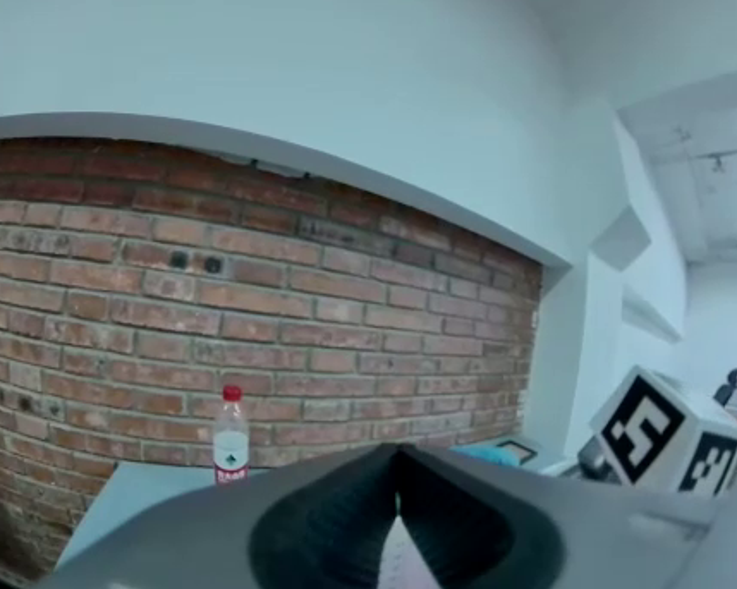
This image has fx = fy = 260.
**How far away from the viewer does the spot at pixel (528, 315) sit, in cm?**
86.9

**The spot at pixel (475, 449) and the spot at pixel (447, 443): distance, in cm?**
9.2

**does the camera sit more than 100 centimeters from the spot at pixel (255, 227)**
Nope

**closer to camera: the spot at pixel (164, 191) or the spot at pixel (493, 105)?**
spot at pixel (164, 191)

